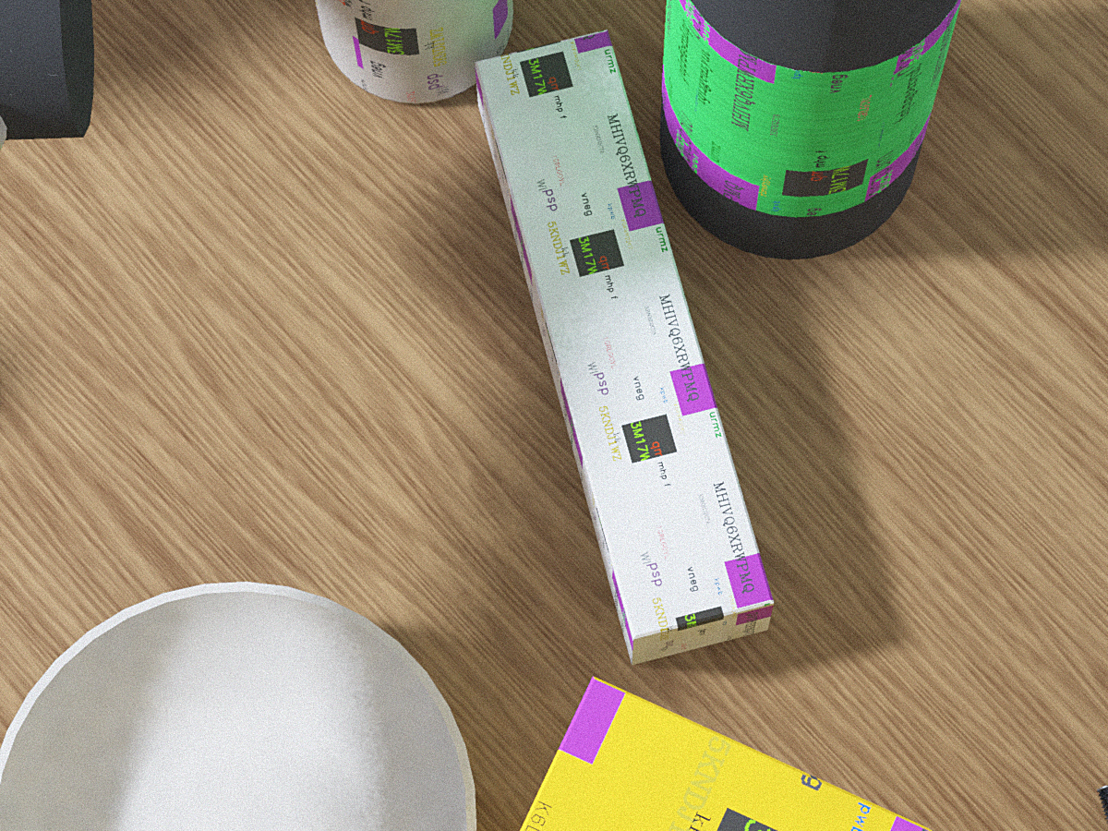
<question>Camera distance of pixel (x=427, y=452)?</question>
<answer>40 inches</answer>
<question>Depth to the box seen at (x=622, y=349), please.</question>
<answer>38 inches</answer>
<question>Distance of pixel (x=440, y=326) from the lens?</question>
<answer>40 inches</answer>
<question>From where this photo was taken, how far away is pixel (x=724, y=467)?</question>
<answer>38 inches</answer>
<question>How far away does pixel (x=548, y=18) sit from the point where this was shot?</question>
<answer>41 inches</answer>
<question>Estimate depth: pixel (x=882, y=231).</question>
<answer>40 inches</answer>
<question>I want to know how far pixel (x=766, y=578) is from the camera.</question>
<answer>38 inches</answer>
